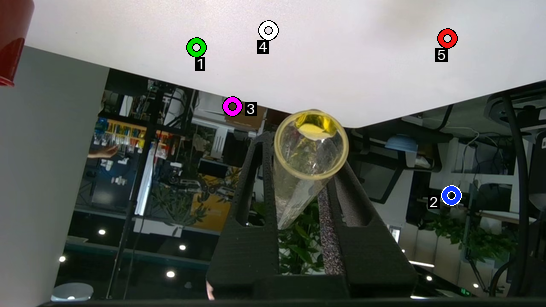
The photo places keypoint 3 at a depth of 2.39 m.
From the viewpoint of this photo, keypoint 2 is 2.83 m away.
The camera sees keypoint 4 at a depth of 0.22 m.
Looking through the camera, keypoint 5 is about 0.18 m away.
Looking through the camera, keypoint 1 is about 0.29 m away.
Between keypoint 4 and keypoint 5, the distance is 0.13 m.
